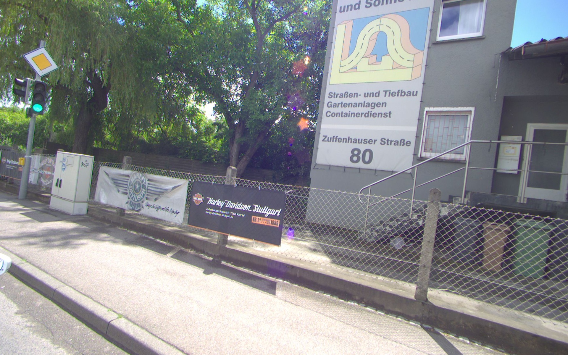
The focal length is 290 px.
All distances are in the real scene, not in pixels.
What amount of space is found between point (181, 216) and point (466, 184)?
7.11 m

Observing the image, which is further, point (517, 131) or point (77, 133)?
point (77, 133)

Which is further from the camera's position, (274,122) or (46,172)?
(274,122)

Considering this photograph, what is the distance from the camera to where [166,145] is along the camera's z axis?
21.0 meters

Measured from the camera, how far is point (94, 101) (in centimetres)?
1841

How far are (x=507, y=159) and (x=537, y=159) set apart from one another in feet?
6.14

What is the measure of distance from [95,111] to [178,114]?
5.40m

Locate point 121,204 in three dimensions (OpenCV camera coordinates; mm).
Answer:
(-3513, 398, 6274)

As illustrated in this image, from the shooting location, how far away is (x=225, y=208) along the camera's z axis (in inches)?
190

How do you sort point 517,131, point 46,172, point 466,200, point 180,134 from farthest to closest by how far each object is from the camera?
point 180,134 → point 46,172 → point 517,131 → point 466,200

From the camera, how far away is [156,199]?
5.74 meters

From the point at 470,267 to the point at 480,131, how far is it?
365 cm

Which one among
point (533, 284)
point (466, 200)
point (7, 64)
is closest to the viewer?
point (533, 284)

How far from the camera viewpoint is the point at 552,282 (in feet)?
18.0

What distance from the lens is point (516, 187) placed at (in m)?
7.57

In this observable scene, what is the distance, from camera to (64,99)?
16469mm

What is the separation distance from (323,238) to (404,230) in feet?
6.24

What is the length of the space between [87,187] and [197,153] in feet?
36.7

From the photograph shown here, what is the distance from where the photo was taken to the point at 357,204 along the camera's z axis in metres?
9.08

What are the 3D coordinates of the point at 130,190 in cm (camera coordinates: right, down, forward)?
(-331, 11, 623)

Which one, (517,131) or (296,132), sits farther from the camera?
(296,132)

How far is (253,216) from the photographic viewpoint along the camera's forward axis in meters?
4.61

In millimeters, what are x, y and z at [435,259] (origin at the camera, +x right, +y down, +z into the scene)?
(3245, 1533, 6284)
